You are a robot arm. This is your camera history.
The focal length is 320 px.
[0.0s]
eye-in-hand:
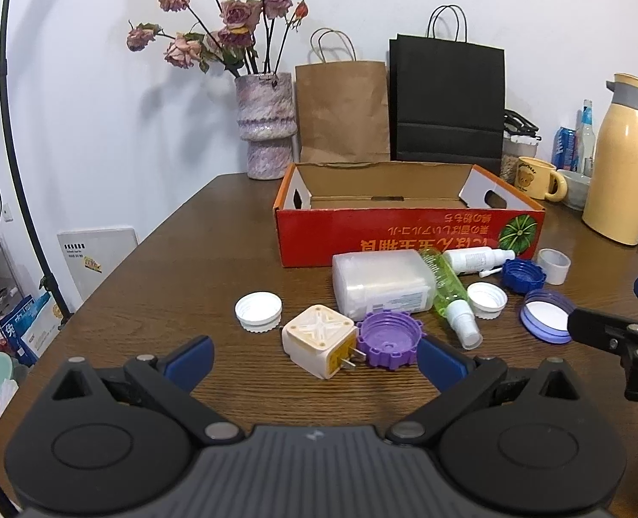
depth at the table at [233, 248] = 413 mm
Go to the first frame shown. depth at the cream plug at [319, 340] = 216 mm
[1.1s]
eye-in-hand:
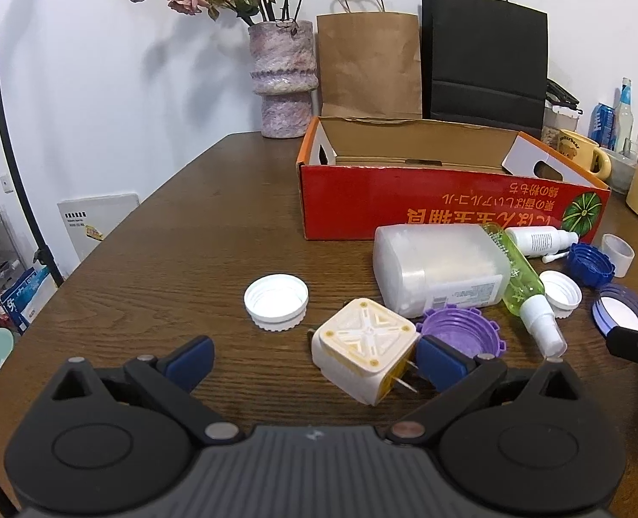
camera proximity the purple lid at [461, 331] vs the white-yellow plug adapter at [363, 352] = the white-yellow plug adapter
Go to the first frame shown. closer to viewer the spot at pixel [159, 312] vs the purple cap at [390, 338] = the purple cap at [390, 338]
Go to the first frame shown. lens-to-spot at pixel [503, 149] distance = 630 mm
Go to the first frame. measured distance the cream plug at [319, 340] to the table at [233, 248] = 238 mm
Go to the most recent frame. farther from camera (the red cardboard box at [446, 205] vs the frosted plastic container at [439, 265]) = the red cardboard box
